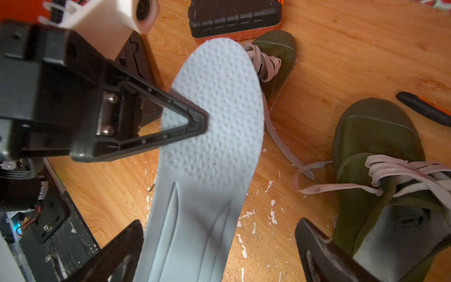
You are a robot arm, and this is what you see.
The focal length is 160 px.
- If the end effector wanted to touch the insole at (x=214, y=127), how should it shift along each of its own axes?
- Left: 0.6 centimetres, up: 3.7 centimetres and forward: 5.8 centimetres.
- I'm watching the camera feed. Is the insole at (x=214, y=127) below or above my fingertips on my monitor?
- Above.
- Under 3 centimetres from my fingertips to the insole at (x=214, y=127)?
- No.
